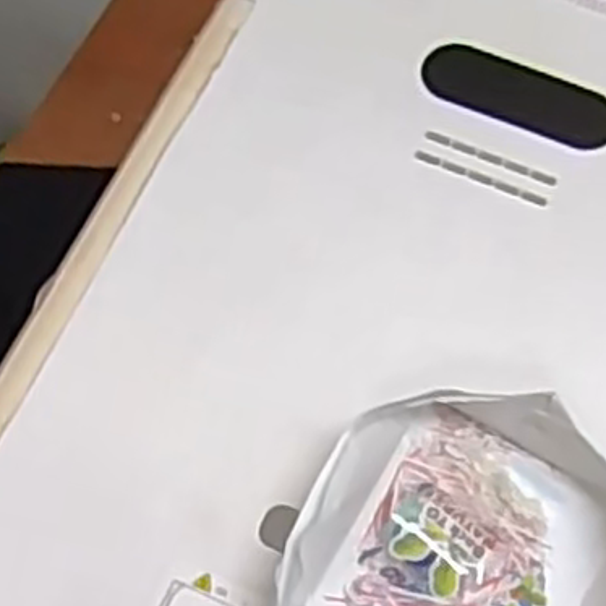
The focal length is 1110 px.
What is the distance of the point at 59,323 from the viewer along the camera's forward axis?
635mm

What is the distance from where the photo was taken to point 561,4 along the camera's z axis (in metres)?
0.716

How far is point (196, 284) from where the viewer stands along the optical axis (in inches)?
25.09

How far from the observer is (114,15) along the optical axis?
0.972 metres

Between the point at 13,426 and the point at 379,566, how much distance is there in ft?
0.705

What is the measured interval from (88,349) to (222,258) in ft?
0.304

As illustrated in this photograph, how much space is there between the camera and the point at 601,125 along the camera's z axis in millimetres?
674

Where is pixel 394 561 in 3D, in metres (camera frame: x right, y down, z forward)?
(0.046, 0.130, 0.547)

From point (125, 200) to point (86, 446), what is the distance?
6.10 inches

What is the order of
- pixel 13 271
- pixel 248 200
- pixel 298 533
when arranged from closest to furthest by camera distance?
pixel 298 533 < pixel 248 200 < pixel 13 271

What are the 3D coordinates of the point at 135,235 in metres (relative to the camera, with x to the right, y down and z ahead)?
(-0.097, -0.038, 0.653)

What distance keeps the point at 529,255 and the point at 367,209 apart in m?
0.098

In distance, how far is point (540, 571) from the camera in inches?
21.59

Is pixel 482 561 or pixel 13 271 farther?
pixel 13 271

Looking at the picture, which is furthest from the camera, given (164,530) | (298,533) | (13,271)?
(13,271)

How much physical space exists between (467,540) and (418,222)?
19.7 cm

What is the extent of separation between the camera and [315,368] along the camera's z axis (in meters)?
0.609

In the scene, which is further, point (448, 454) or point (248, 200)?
point (248, 200)

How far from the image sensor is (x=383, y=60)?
70.5 cm

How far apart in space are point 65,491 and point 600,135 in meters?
0.373

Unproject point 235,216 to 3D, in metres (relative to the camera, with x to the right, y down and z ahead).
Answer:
(-0.039, -0.049, 0.658)

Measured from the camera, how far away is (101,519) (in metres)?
0.578
